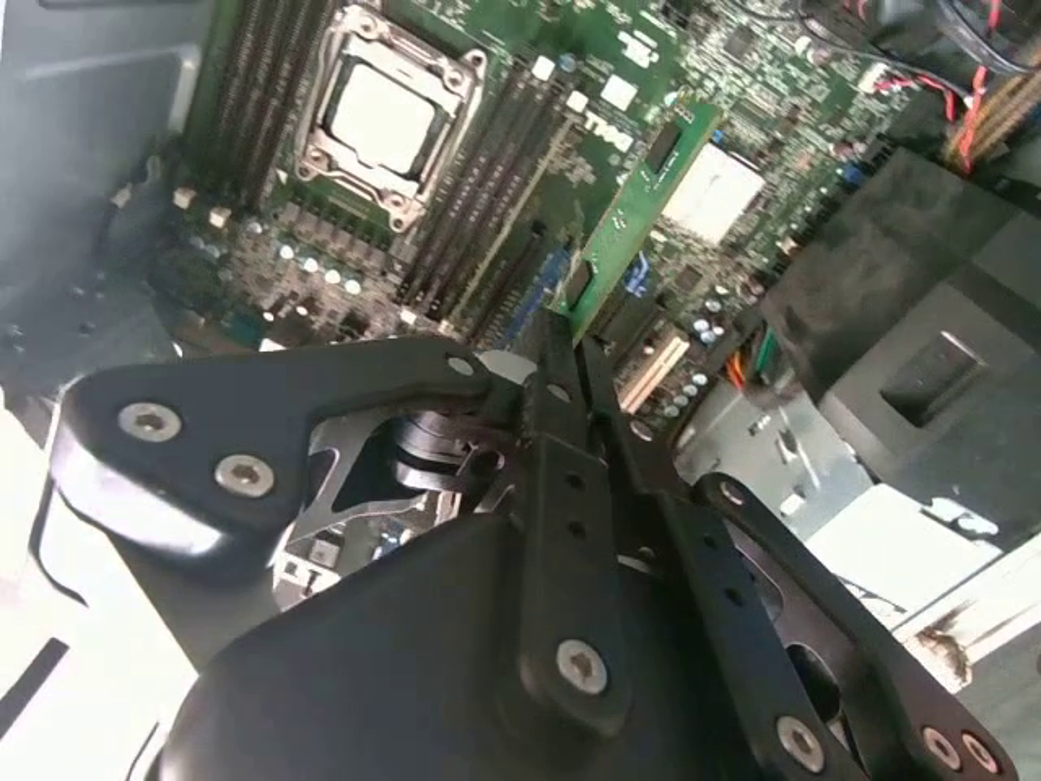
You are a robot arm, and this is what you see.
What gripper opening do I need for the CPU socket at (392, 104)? About 3.0 in.
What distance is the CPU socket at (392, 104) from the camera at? Its depth is about 12.4 in.
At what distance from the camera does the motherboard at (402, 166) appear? It's 13.1 in away.
